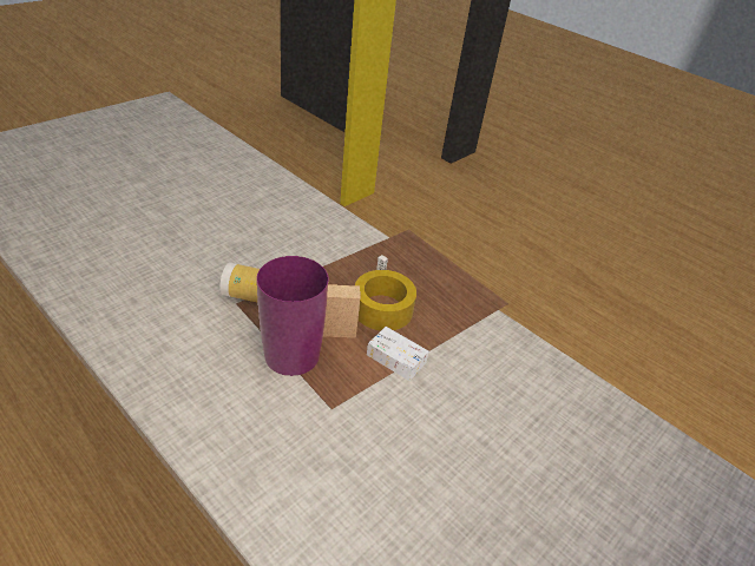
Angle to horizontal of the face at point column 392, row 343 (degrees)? 0
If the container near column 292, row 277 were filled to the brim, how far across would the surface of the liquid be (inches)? 4.0
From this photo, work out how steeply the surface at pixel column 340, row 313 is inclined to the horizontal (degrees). 90
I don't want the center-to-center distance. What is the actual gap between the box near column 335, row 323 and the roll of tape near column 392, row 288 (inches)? 0.5
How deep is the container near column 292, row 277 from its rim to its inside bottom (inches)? 6.5
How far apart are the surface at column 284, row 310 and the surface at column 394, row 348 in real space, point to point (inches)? 8.5
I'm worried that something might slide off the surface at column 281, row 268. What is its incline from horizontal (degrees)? 90
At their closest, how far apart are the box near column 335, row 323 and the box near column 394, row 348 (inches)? 1.5
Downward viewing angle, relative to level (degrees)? 40
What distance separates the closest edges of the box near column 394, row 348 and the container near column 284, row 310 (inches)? 3.0
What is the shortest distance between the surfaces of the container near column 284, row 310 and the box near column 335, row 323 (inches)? 0.6
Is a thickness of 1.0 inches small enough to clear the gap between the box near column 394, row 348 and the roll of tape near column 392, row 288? no
